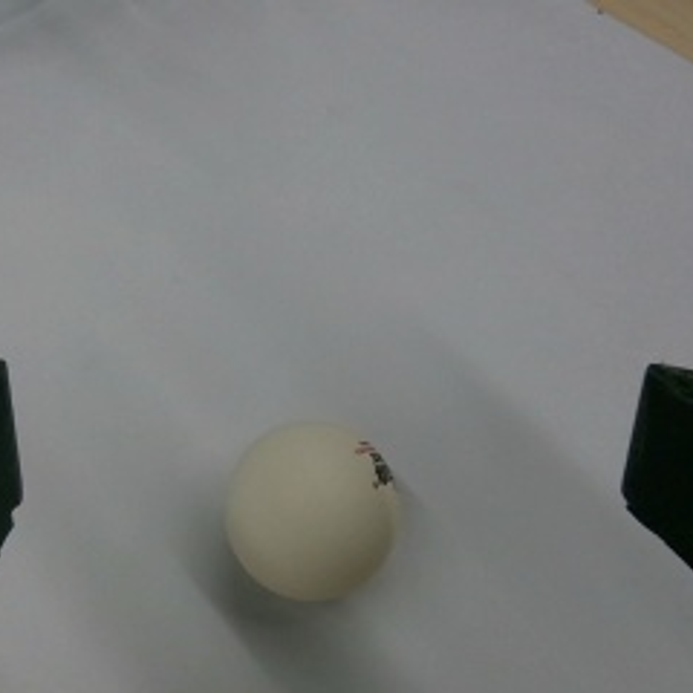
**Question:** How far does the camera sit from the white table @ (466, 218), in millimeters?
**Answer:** 213 millimeters

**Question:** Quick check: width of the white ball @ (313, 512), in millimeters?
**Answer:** 37 millimeters

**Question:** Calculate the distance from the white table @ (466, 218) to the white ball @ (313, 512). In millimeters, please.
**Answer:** 129 millimeters

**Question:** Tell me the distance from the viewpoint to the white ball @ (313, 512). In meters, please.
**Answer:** 0.129 meters

